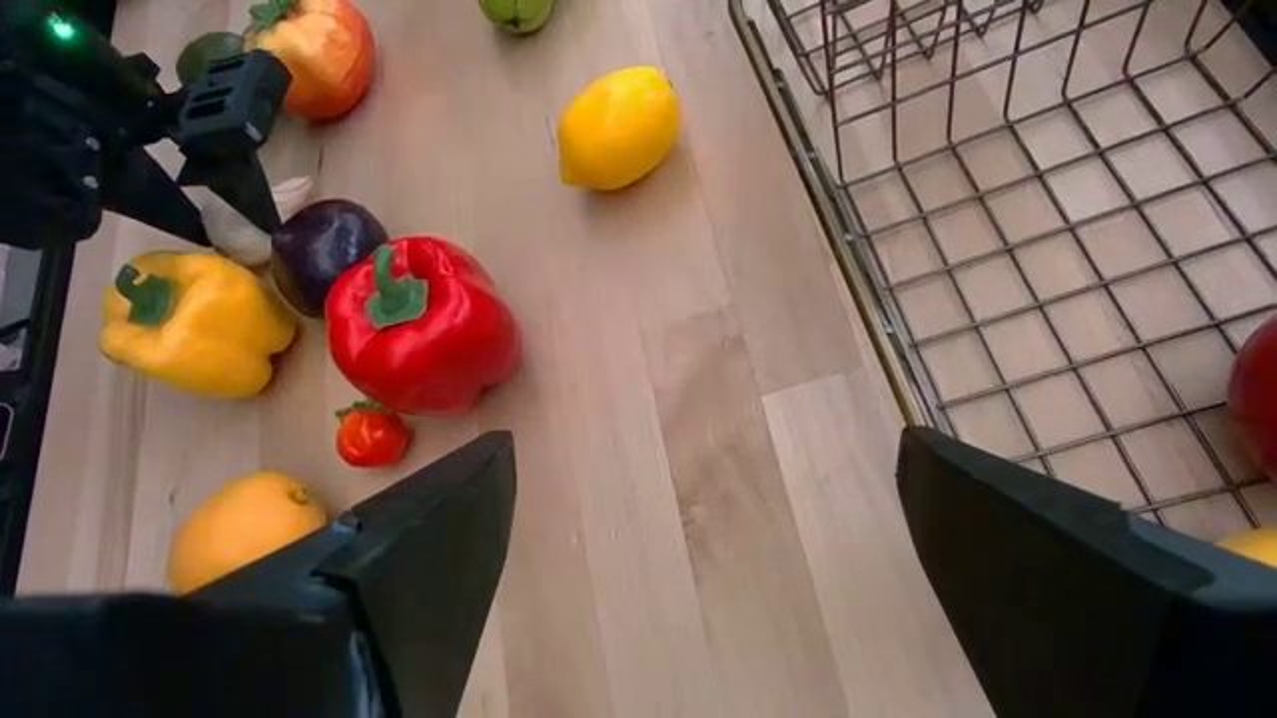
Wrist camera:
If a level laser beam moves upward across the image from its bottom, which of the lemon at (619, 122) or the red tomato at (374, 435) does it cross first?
the red tomato

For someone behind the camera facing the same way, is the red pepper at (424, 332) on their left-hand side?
yes

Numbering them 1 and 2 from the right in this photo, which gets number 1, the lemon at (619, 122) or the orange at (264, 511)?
the lemon

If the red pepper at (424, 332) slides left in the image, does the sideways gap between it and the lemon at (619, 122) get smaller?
no

